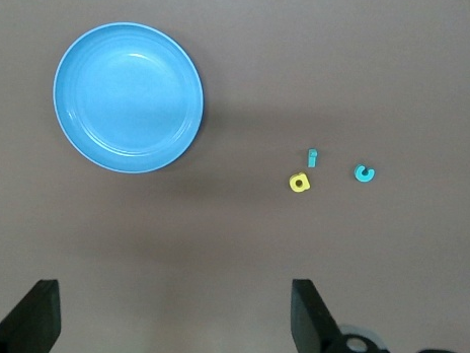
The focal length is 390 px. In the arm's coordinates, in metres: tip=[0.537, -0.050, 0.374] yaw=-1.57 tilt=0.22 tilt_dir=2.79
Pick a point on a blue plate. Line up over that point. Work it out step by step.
Blue plate: at (129, 97)
Going straight down, the gripper lands at: (215, 102)
Gap right in the picture ≈ -0.116 m
Gap up in the picture ≈ 0.008 m
Picture right, in the arm's axes = (cos(yaw), sin(yaw)) = (cos(-1.57), sin(-1.57)) = (0.001, -1.000)
Picture up, in the arm's axes = (-sin(yaw), cos(yaw)) = (1.000, 0.001)
Move = gap right · picture right + gap up · picture up = -0.116 · (0.001, -1.000) + 0.008 · (1.000, 0.001) = (0.008, 0.116) m
New position = tip + move = (0.537, -0.050) + (0.008, 0.116) = (0.545, 0.066) m
Distance to move = √(0.008² + 0.116²) = 0.116 m
Lined up to begin with (within 0.02 m)? 0.116 ≥ 0.02, so no
